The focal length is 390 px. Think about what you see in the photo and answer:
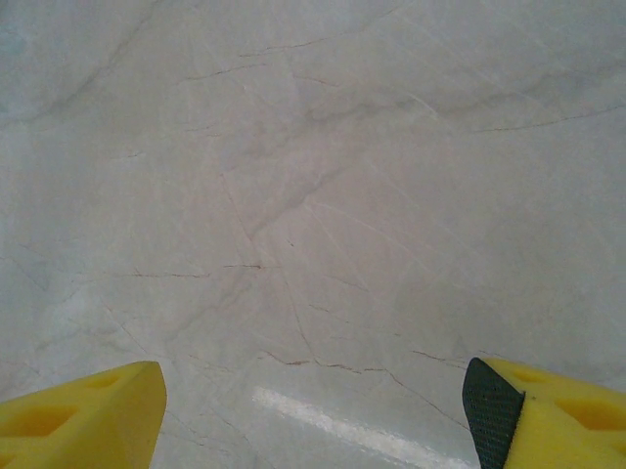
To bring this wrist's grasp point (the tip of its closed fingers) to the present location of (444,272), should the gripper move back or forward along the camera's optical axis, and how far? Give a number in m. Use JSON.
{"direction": "forward", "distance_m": 0.069}

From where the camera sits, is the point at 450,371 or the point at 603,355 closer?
the point at 603,355

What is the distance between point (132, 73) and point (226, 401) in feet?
0.723

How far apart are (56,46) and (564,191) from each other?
1.188 ft

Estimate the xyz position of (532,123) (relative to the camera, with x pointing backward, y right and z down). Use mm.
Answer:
(-148, 87, -44)

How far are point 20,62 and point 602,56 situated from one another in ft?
1.347

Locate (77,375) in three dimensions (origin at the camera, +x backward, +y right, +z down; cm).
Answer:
(-28.1, -17.1, 10.4)

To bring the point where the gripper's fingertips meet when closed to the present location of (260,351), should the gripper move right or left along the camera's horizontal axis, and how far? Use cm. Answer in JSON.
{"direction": "left", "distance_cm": 2.7}

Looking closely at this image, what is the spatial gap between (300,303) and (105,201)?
169 millimetres

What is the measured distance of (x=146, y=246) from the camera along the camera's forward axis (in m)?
0.249

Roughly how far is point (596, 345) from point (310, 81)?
6.54 inches

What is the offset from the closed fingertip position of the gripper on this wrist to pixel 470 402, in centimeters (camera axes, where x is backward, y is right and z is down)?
(0.2, 3.7, 0.4)

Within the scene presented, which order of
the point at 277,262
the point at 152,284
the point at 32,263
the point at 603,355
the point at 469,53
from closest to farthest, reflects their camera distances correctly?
the point at 603,355 < the point at 469,53 < the point at 277,262 < the point at 152,284 < the point at 32,263

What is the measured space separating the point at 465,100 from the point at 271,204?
0.104m

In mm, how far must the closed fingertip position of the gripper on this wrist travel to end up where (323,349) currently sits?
98

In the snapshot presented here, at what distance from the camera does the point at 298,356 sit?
195 millimetres

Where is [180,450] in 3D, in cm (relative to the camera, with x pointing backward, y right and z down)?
(-23.2, -7.8, 13.1)

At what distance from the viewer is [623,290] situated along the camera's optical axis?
134 mm

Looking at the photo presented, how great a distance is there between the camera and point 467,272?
158 millimetres

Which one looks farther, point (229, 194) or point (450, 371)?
point (229, 194)

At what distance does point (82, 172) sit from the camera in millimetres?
283

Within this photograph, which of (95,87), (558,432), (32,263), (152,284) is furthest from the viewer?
(32,263)

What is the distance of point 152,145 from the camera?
248 mm

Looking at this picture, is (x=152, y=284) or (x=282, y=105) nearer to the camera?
(x=282, y=105)

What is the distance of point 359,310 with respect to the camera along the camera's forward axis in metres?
0.180

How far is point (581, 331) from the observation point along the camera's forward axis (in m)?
0.139

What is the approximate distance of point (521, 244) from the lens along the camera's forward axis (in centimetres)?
14.9
